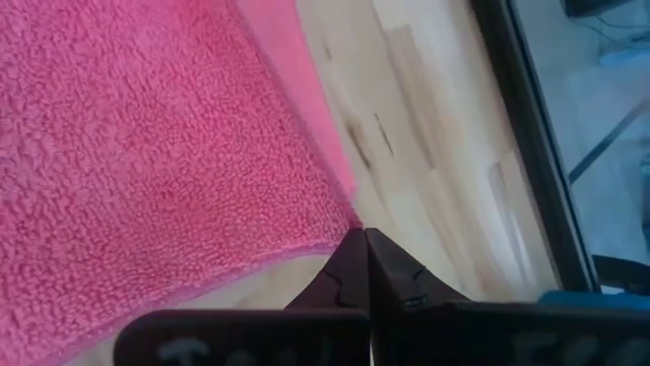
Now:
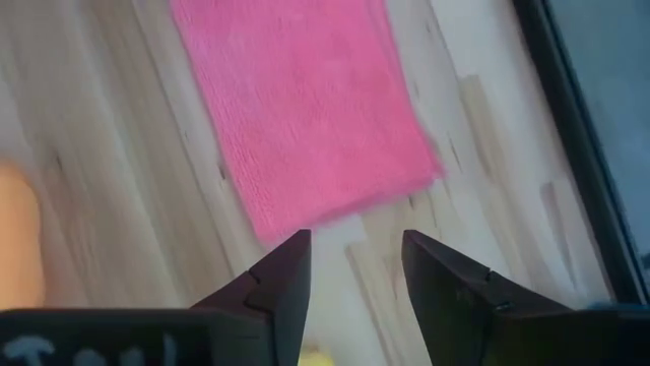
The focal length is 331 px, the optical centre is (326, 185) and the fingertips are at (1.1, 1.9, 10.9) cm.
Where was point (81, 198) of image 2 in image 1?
out of view
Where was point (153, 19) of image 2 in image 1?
out of view
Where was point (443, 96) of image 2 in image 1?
[364, 57]
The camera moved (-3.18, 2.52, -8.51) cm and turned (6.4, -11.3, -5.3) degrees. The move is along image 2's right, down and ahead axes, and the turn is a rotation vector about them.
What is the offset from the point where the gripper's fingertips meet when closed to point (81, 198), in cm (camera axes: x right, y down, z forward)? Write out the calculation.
Same point in image 1: out of view, so can't triangulate
Depth by eye ≈ 19.0 cm
Right of the camera = (x - centre x) * depth / focal length = (81 - 326) * 19.0 / 331 = -14.1 cm
Down from the camera = (y - centre y) * depth / focal length = (198 - 185) * 19.0 / 331 = 0.7 cm
Offset = (right, down, depth) - fingertips = (-14.1, 0.7, 19.0) - (1.1, 1.9, 10.9) = (-15.2, -1.2, 8.1) cm
If I closed now, would that point be between the fingertips? no
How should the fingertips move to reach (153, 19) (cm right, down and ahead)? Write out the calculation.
Same point in image 1: out of view, so can't triangulate
Depth by eye ≈ 21.2 cm
Right of the camera = (x - centre x) * depth / focal length = (153 - 326) * 21.2 / 331 = -11.1 cm
Down from the camera = (y - centre y) * depth / focal length = (19 - 185) * 21.2 / 331 = -10.6 cm
Offset = (right, down, depth) - fingertips = (-11.1, -10.6, 21.2) - (1.1, 1.9, 10.9) = (-12.2, -12.5, 10.3) cm
If I closed now, would that point be between the fingertips? no
